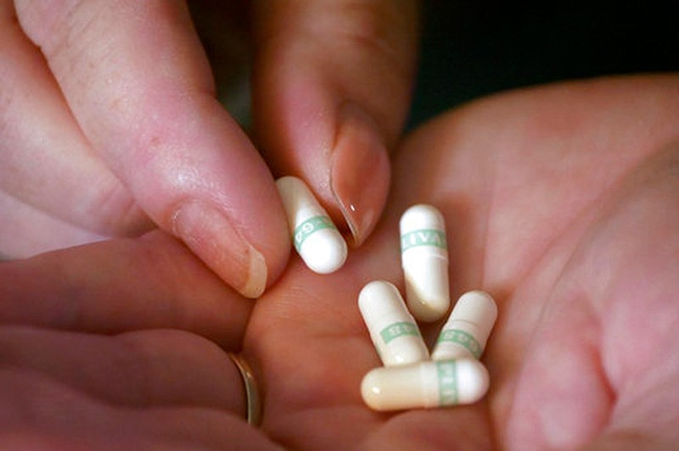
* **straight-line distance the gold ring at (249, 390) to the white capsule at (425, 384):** 0.022 meters
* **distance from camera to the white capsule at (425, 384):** 0.200 meters
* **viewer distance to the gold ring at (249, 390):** 0.201 meters
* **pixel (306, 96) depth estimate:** 0.234 meters
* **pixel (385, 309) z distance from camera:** 0.212 meters
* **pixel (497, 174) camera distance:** 0.231 meters
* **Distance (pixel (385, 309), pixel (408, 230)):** 0.016 meters
